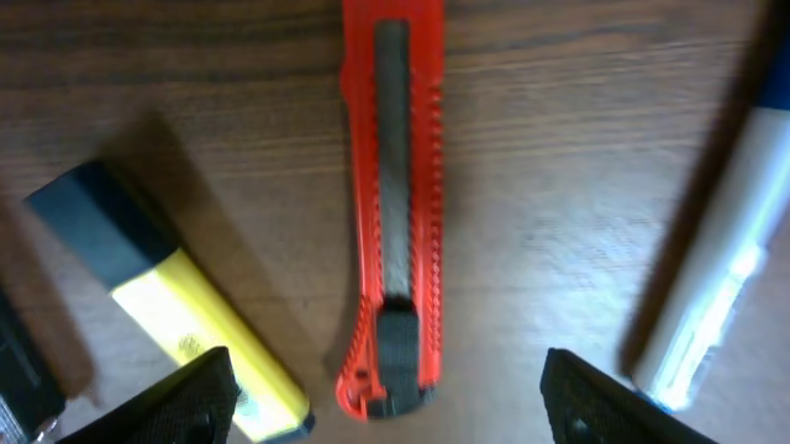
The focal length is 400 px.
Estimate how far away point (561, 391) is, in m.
0.085
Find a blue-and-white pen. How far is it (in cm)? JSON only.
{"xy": [716, 271], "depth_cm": 11.3}
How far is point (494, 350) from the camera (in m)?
0.143
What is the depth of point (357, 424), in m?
0.160
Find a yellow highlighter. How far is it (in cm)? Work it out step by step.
Position in the image: (187, 313)
Edges: (148, 333), (206, 280)
Apparent span = sqrt((206 - 148)**2 + (333 - 280)**2) = 79 px
Physical span ~ 2.5 cm
Depth = focal length * physical span / apparent span = 400 * 2.5 / 79 = 12.7 cm
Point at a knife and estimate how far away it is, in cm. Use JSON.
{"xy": [393, 210], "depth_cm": 11.4}
